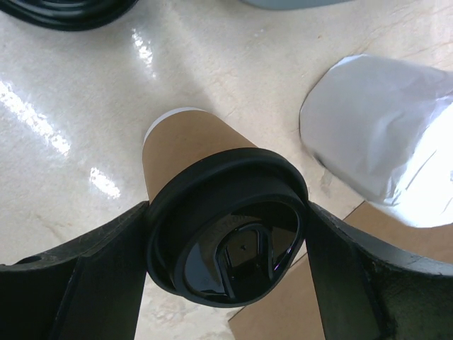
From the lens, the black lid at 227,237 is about 11.2 cm away.
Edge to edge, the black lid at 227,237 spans 6.7 cm.
